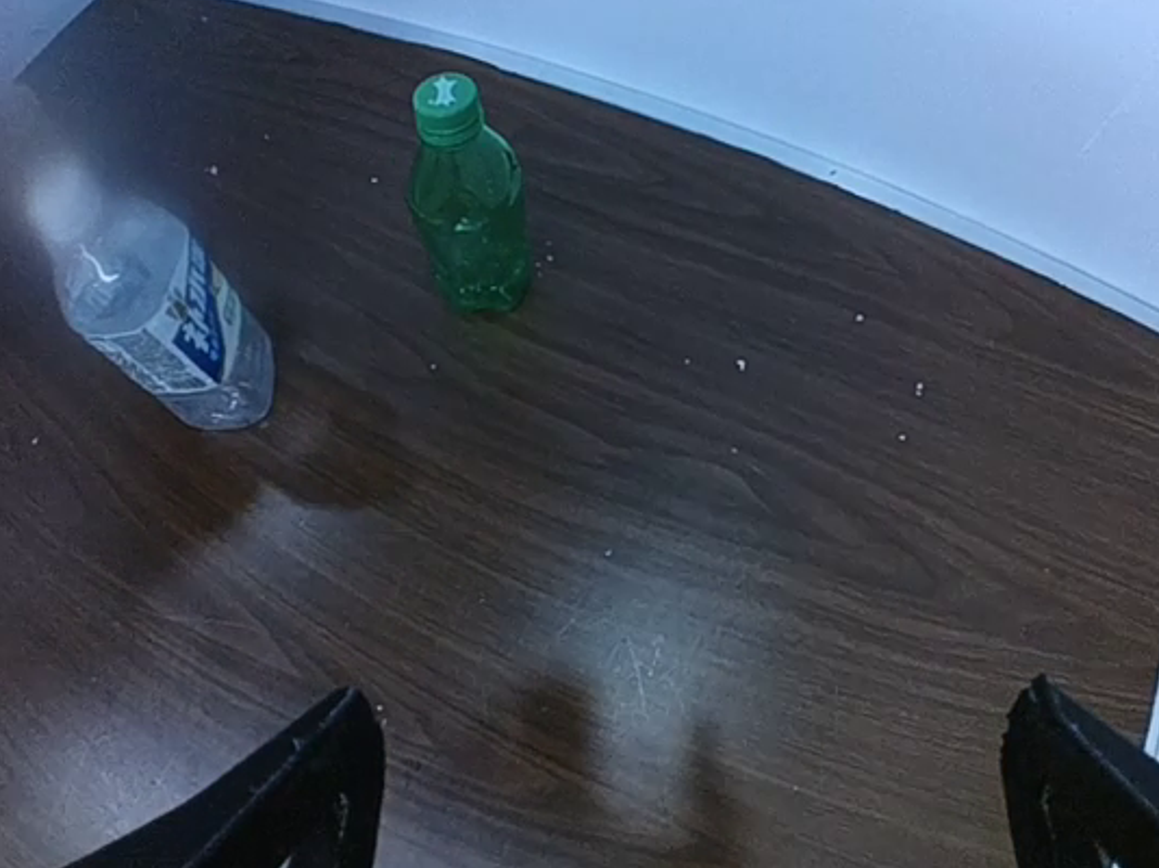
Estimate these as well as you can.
Which has fewer pixel columns between it and the image's left edge: the small green bottle at [467, 176] or the white cap at [61, 198]?
Answer: the white cap
Knock the small green bottle at [467, 176] into the white cap at [61, 198]: which way does the white cap at [61, 198] go on camera, left or right?
Answer: left
Dragging both straight at the camera, does the small green bottle at [467, 176] reach it after the white cap at [61, 198]?
Answer: yes
Leaving out the nearer of the small green bottle at [467, 176] and the white cap at [61, 198] to the camera, is the white cap at [61, 198] the one left?
Answer: no
